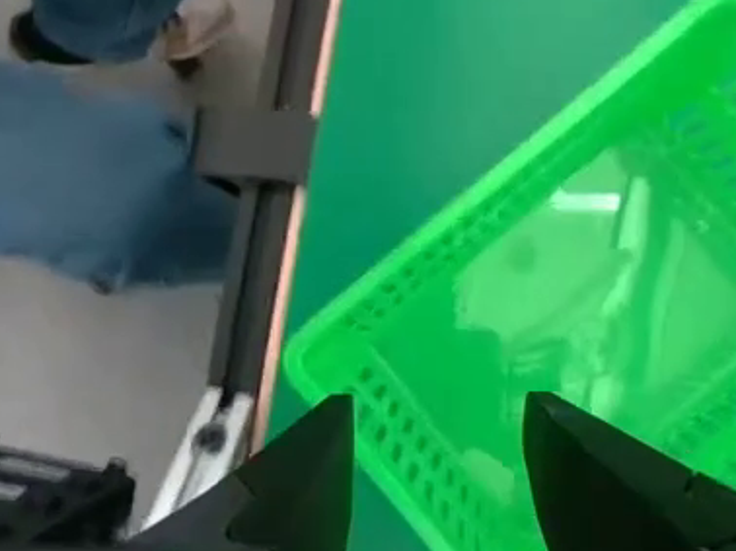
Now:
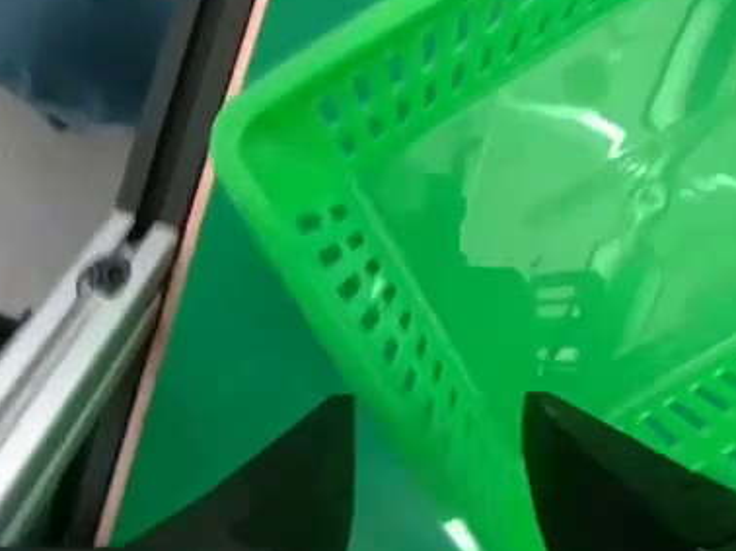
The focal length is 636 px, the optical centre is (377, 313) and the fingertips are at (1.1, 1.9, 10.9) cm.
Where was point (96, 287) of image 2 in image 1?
[202, 446]
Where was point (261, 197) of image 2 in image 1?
[321, 386]
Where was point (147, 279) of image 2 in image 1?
[238, 436]
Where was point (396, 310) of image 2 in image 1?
[414, 438]
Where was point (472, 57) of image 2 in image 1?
[443, 261]
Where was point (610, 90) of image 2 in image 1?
[540, 255]
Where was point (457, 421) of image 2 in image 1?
[468, 509]
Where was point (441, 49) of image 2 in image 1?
[417, 263]
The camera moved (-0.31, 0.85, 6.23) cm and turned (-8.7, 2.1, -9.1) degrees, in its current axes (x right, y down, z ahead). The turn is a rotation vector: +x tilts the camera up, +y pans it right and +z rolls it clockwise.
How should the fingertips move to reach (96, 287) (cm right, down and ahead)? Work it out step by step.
Same point in image 1: (202, 446)
Lens distortion: small
Corrected for the turn = (202, 446) rotated by (8.7, -2.1, 9.1) degrees = (169, 318)
Shift in x = 169 - 96 = 73 px
Pixels from centre = 169 - 377 = -208 px
Depth = (focal length * move right - pixels from centre * move ahead) / shift = (636 * (-0.31) - (-208) * 6.23) / 73 = (-197.16 - (-1295.84)) / 73 = 1098.68 / 73 = 15.1 cm
Right of the camera = (x - centre x) * depth / focal length = (96 - 377) * 15.1 / 636 = -6.7 cm
Down from the camera = (y - centre y) * depth / focal length = (287 - 313) * 15.1 / 636 = -0.6 cm
From the fingertips = (right, down, depth) - fingertips = (-6.7, -0.6, 15.1) - (1.1, 1.9, 10.9) = (-7.8, -2.5, 4.2) cm
Is that point where the fingertips would close? no
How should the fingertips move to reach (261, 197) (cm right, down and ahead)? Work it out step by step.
Same point in image 1: (321, 386)
Lens distortion: small
Corrected for the turn = (321, 386) rotated by (8.7, -2.1, 9.1) degrees = (295, 278)
Shift in y = 278 - 197 = 81 px
Pixels from centre = 278 - 313 = -35 px
Depth = (focal length * move down - pixels from centre * move ahead) / shift = (636 * 0.85 - (-35) * 6.23) / 81 = (540.6 - (-218.05)) / 81 = 758.65 / 81 = 9.4 cm
Right of the camera = (x - centre x) * depth / focal length = (261 - 377) * 9.4 / 636 = -1.7 cm
Down from the camera = (y - centre y) * depth / focal length = (197 - 313) * 9.4 / 636 = -1.7 cm
From the fingertips = (right, down, depth) - fingertips = (-1.7, -1.7, 9.4) - (1.1, 1.9, 10.9) = (-2.8, -3.6, -1.5) cm
Is that point where the fingertips would close? no
